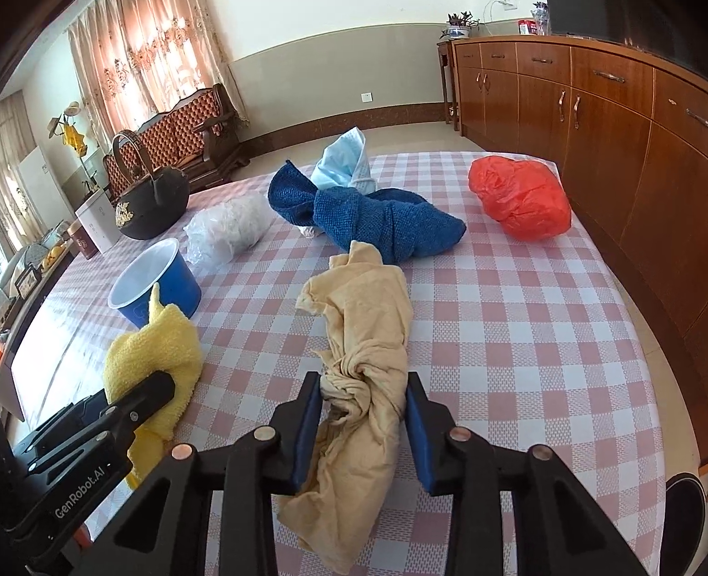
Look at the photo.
Does the knotted blue towel located at (380,216) sit beyond the 7.6 centimeters mark from the camera? Reply YES or NO.

YES.

The knotted tan cloth located at (366,322) or the pale blue mask located at (343,161), which one's closer? Answer in a sentence.

The knotted tan cloth is the nearer one.

Judging from the image, how far is the pale blue mask located at (343,161) from the red plastic bag located at (522,198)? Tell me briefly.

Roughly 13 centimeters.

How far back from the lens is the red plastic bag located at (522,198)? Tell me briefly.

15 centimeters.

From the camera, how far is the spot at pixel (402,114)? Tell me briefly.

214 centimeters or so.

From the camera, how far is the spot at pixel (307,112)? Tell me briefly.

About 210 centimeters.

What's the length of the vector from the knotted tan cloth located at (366,322) to the knotted blue towel located at (380,216)? Tell me briefly.

Estimated: 8 centimeters.

Checking: how far is the spot at pixel (272,151) from my camera right now? Tell me briefly.

232 centimeters or so.

